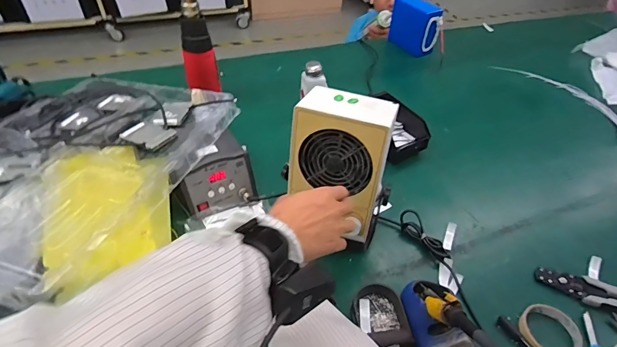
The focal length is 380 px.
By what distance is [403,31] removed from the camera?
1173 mm

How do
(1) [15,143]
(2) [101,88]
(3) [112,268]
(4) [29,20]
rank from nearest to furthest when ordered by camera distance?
(3) [112,268] < (1) [15,143] < (2) [101,88] < (4) [29,20]

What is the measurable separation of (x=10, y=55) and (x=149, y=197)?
7.628 ft

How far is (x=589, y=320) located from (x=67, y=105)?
0.998 meters

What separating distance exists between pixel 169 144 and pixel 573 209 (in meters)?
0.805

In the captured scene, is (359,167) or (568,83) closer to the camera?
(359,167)

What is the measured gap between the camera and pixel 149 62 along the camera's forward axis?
2.321 metres

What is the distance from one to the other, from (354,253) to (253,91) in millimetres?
646

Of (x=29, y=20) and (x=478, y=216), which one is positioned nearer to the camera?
(x=478, y=216)

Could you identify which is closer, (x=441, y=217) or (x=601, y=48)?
(x=441, y=217)

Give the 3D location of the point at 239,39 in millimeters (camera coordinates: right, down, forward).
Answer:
(-479, -944, 2766)

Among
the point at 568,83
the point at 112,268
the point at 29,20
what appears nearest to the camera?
the point at 112,268

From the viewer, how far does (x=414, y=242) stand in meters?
0.683

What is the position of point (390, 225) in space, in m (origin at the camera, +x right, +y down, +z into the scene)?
(0.153, 0.097, 0.697)

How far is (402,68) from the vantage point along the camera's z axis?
110.6 centimetres

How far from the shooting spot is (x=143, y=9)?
7.875 ft

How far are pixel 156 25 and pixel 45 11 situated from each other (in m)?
0.571

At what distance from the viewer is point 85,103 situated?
77.9 cm

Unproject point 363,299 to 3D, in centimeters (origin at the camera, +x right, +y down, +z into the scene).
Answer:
(8.5, 19.4, 57.7)

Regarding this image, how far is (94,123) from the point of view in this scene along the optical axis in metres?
0.734

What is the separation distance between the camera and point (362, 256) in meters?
0.658

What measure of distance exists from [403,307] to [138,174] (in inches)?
18.35

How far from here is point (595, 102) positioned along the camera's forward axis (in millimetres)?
1020
